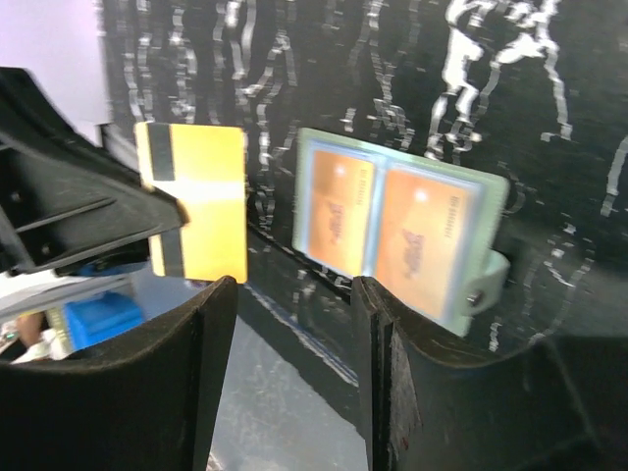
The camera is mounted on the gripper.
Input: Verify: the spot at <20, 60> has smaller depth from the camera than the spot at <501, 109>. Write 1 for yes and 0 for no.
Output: 0
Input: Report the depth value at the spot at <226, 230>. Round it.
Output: ~20 cm
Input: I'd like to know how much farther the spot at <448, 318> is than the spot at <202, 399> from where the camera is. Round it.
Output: ~14 cm
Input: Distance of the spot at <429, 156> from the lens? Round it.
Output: ~23 cm
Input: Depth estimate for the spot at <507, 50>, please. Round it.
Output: ~19 cm
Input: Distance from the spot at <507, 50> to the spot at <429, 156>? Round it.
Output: ~7 cm
